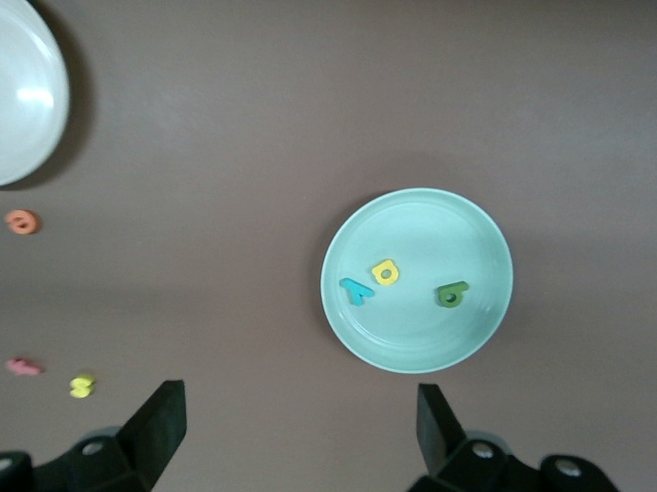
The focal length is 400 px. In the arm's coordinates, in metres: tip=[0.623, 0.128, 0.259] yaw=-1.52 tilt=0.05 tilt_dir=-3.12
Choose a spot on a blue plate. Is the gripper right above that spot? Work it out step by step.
Blue plate: at (416, 313)
Going straight down, the gripper lands at: (318, 260)
Gap right in the image ~ 0.106 m
Gap up in the image ~ -0.060 m
Image right, in the arm's axes = (cos(yaw), sin(yaw)) = (cos(-1.52), sin(-1.52)) = (0.051, -0.999)
Image up, in the arm's axes = (-sin(yaw), cos(yaw)) = (0.999, 0.051)
Move = gap right * image right + gap up * image up = 0.106 * (0.051, -0.999) + (-0.060) * (0.999, 0.051) = (-0.055, -0.109) m
Goal = tip + move = (0.623, 0.128) + (-0.055, -0.109) = (0.568, 0.019) m
Distance to move = sqrt((-0.055)**2 + (-0.109)**2) = 0.122 m
Lined up (within 0.02 m)? 0.122 >= 0.02, so no
